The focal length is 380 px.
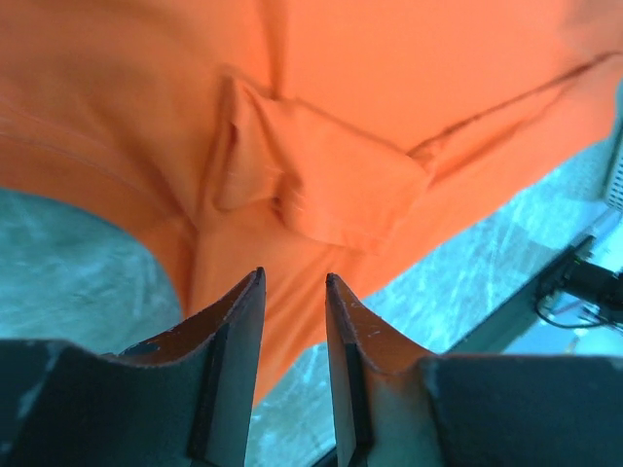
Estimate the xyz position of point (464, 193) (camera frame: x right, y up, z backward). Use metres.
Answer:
(0.136, 0.038, -0.334)

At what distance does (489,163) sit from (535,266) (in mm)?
312

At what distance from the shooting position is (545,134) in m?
0.38

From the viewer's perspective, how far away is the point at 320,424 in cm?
34.4

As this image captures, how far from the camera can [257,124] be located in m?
0.17

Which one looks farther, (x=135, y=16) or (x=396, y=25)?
(x=396, y=25)

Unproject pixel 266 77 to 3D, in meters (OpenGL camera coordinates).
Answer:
(-0.021, 0.075, -0.180)

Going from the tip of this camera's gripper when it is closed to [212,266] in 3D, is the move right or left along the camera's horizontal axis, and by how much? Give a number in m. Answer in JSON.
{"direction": "left", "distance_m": 0.043}

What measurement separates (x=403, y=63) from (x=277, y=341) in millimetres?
189

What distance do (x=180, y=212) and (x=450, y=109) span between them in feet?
0.70

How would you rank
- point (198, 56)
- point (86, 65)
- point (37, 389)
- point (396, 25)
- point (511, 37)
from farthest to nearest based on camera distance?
point (511, 37) > point (396, 25) > point (198, 56) > point (86, 65) > point (37, 389)

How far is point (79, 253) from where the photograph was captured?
16.1 cm

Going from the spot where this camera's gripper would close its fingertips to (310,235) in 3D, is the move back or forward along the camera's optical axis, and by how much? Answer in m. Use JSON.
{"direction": "forward", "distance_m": 0.057}

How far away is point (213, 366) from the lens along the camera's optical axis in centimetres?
7.2

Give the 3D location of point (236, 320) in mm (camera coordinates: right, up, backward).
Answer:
(-19, -21, -95)

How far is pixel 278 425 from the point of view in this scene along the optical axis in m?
0.30

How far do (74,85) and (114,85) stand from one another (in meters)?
0.01

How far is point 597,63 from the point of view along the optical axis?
41.2cm

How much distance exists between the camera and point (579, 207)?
59.4cm

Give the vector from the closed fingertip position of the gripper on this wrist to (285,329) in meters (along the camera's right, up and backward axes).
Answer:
(-0.009, -0.040, -0.086)

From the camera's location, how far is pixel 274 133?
0.17 metres

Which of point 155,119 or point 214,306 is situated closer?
point 214,306

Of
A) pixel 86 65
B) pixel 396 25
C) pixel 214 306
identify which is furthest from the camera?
pixel 396 25

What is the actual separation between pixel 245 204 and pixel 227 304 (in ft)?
0.30

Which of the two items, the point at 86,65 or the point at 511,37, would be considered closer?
the point at 86,65

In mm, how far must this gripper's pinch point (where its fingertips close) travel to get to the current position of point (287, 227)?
54

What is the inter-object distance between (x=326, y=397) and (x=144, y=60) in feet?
0.95
